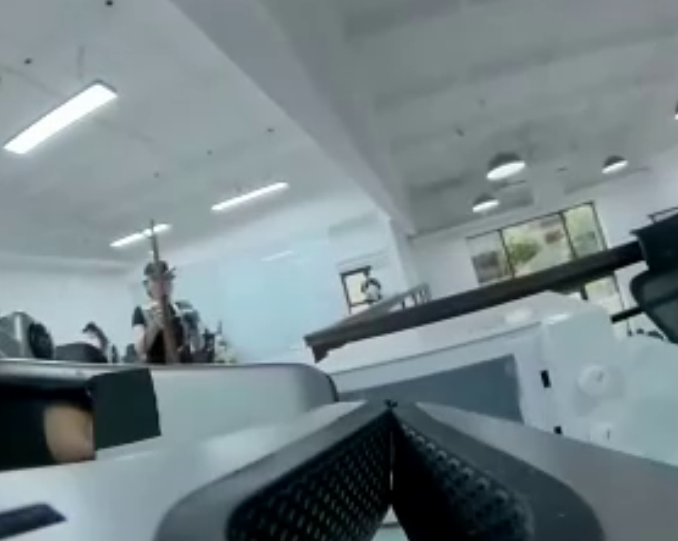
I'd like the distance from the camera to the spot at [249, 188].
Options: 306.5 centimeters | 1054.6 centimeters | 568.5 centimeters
568.5 centimeters
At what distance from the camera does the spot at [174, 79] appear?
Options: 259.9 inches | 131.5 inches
131.5 inches
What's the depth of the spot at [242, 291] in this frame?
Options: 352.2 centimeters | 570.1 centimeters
570.1 centimeters
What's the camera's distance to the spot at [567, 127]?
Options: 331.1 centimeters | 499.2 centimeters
499.2 centimeters
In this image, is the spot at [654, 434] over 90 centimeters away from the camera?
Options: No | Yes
No
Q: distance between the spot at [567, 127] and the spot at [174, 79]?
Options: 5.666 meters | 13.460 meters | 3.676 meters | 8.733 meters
5.666 meters
